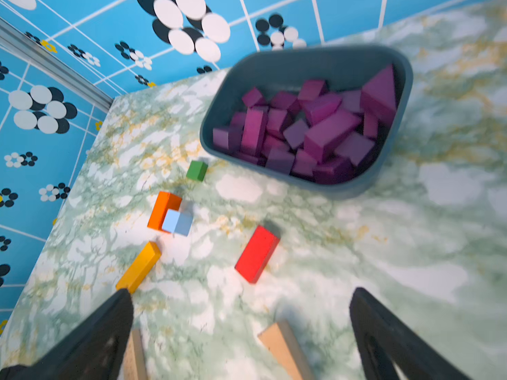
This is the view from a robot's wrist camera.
### Report the horizontal and vertical correction that brings the gripper in line with the purple brick seen at (330, 131). Use cm. No need to be exact. Spell it out.
ten centimetres to the right; one centimetre up

### If the gripper moves 9 centimetres in the direction it points, is it still short of the purple bar seen at (318, 109), or not? (Y/N)
Y

### How far left or right should I steer the arm to line up with the yellow bar seen at (143, 264) in cm? No need to be exact. Spell it out.
fourteen centimetres to the left

### Left or right of the claw is the purple bar seen at (318, 109)?
right

### How far to go forward till I'm level with the yellow bar seen at (143, 264) in cm? No need to be exact. Spell it out.
twenty centimetres

